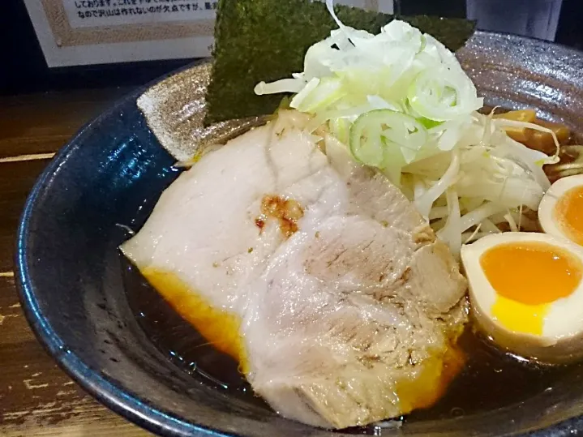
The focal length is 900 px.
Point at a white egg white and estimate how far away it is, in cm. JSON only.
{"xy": [562, 314], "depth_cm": 27.1}
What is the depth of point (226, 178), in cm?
30.7
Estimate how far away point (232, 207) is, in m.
0.298
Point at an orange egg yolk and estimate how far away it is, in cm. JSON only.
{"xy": [529, 281], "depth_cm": 28.2}
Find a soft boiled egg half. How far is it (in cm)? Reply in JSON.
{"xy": [537, 294], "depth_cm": 27.7}
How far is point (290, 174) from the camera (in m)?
0.296
